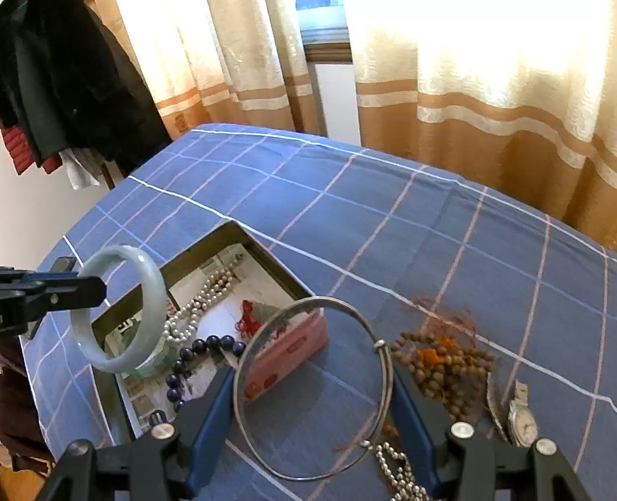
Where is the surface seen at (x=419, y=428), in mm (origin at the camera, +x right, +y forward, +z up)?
(32, 71, -49)

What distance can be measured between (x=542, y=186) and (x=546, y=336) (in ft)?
1.755

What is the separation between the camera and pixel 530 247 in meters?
0.265

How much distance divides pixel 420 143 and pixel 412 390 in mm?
655

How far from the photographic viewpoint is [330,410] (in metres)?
0.204

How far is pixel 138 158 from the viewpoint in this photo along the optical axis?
104.8 cm

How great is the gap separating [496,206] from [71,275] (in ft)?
1.323

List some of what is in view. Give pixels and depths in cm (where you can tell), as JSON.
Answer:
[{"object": "jacket", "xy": [64, 83]}, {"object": "blue checked tablecloth", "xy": [468, 262], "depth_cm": 27.0}]

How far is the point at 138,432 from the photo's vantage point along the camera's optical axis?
20.2 centimetres

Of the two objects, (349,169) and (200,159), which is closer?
(349,169)

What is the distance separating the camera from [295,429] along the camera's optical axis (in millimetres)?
198

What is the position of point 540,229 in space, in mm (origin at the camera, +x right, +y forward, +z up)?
(264, 277, 34)

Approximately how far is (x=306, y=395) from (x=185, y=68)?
1147 millimetres

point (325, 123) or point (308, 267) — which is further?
point (325, 123)

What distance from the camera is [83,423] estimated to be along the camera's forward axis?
214mm

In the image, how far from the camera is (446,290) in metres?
0.255

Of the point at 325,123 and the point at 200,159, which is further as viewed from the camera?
the point at 325,123

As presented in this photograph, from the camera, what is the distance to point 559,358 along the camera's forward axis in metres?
0.185
